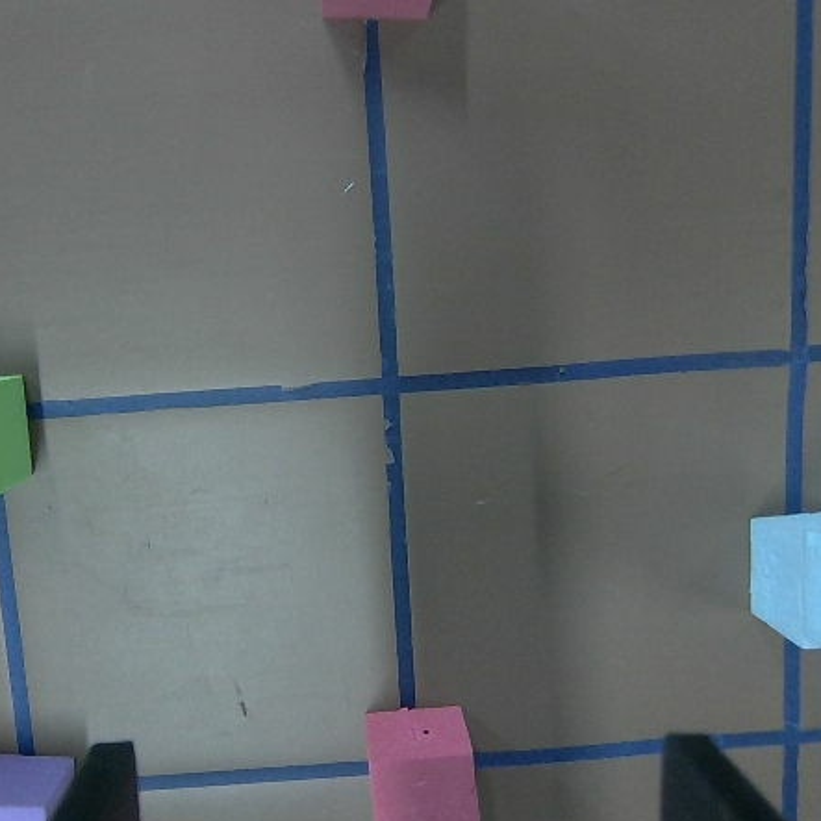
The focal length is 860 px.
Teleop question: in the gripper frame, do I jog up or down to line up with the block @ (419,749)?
Down
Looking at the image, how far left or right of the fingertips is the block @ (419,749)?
Right by 0.041 m
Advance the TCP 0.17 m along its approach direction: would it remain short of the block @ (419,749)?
Yes
